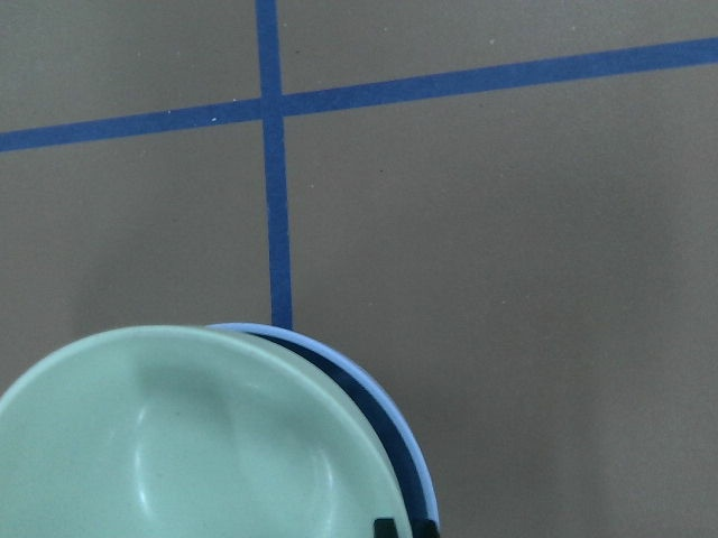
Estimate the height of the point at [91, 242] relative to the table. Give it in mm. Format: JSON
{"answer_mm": 0}
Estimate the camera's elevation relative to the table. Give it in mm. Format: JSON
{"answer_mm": 223}
